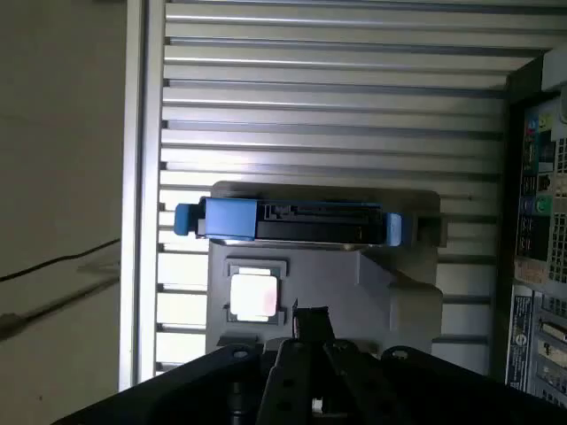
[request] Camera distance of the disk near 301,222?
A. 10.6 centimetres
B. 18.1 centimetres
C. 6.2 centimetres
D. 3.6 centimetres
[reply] B
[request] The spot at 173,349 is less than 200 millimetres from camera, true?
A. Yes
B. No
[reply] B
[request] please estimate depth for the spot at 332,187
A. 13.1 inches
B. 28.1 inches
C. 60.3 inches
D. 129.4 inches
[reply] A
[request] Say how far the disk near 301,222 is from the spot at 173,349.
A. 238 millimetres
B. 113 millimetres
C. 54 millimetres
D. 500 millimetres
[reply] A
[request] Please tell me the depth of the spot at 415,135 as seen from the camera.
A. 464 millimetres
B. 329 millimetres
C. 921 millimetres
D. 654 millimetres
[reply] B
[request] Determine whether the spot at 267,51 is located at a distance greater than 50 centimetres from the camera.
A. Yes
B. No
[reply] B
